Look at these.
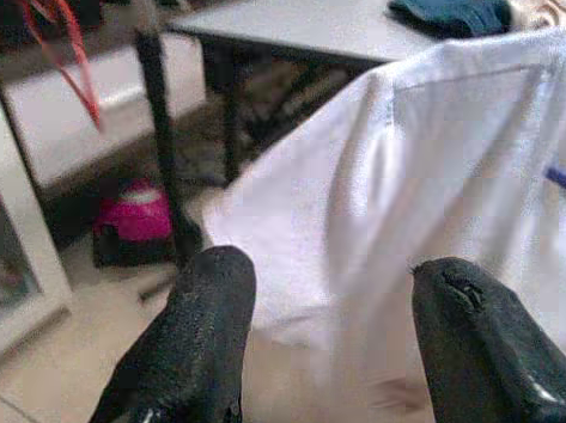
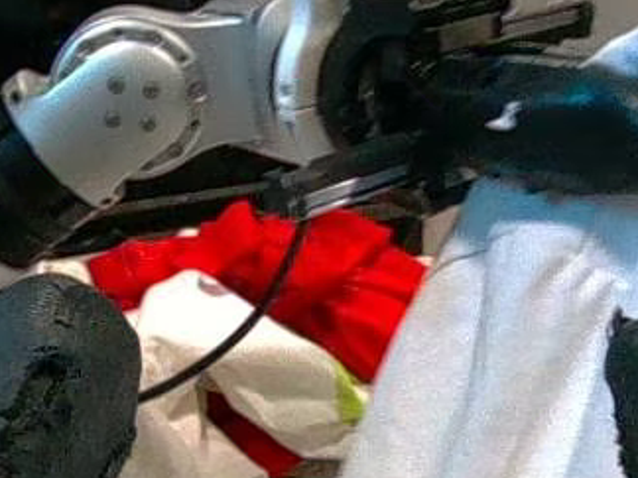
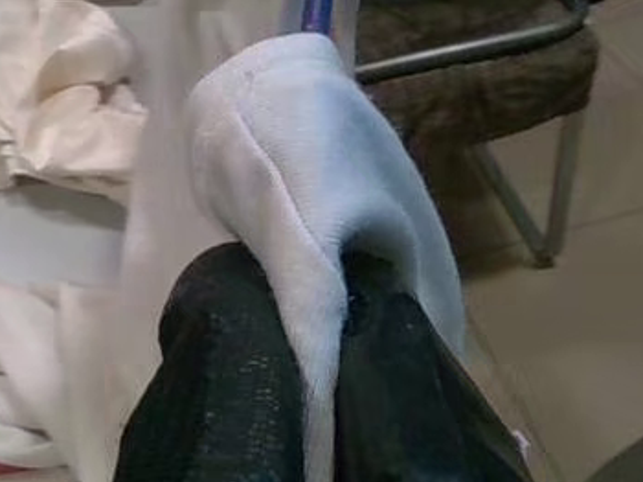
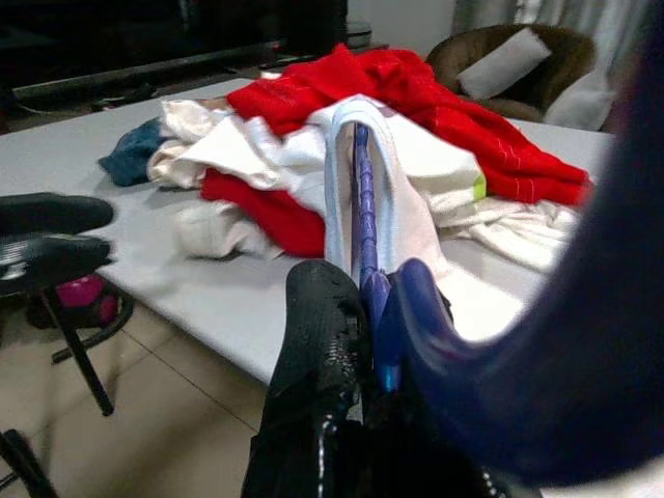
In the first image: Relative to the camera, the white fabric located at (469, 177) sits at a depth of 28 cm.
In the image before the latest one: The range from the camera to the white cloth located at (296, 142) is 8 cm.
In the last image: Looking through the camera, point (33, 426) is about 106 cm away.
